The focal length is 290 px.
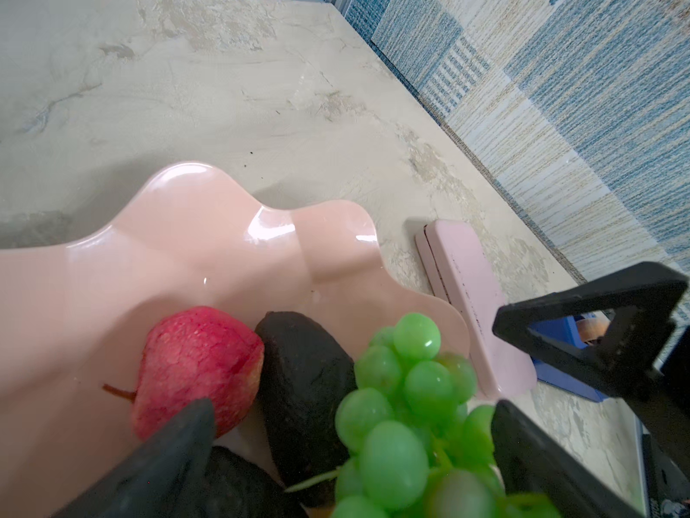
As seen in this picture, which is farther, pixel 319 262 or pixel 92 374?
pixel 319 262

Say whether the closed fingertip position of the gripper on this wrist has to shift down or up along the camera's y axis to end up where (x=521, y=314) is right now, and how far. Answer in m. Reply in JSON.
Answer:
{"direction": "up", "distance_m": 0.023}

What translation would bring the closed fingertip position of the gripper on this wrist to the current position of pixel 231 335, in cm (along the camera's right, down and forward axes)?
(-5.1, -1.7, 3.3)

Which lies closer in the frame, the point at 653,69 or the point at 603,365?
the point at 603,365

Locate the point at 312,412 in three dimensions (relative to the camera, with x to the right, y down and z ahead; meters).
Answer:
(-0.015, 0.066, 0.136)

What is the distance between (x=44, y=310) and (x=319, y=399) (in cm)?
11.7

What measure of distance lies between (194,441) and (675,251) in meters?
0.635

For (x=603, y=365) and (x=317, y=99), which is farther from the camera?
(x=317, y=99)

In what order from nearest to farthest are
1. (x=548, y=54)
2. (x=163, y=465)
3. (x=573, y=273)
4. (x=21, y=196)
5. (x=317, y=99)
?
(x=163, y=465) → (x=21, y=196) → (x=317, y=99) → (x=548, y=54) → (x=573, y=273)

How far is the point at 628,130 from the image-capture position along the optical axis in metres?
0.387

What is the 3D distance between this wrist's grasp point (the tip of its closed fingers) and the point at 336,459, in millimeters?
50

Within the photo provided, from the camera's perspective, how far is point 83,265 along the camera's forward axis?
0.413 ft

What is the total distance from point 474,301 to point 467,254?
5.0 cm

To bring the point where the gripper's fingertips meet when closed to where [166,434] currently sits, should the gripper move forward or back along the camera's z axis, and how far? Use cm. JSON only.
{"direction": "back", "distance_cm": 1.7}

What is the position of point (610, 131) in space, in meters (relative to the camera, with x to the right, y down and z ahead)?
(0.379, -0.169, 0.398)

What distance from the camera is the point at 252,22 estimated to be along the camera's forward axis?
13.66 inches

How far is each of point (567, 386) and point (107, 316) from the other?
1.300ft

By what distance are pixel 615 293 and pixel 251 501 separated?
0.578ft

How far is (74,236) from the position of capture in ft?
0.559

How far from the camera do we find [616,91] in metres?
0.377

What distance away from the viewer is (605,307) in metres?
0.133

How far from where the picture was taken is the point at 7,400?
0.108 m

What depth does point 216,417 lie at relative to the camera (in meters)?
0.118

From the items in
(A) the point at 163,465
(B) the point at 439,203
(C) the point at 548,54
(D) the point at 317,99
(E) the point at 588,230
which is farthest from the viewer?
(E) the point at 588,230

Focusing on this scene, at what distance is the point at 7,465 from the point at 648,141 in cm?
63.7

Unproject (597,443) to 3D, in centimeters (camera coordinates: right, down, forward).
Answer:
(27.3, 18.6, 31.2)

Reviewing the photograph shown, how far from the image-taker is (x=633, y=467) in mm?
324
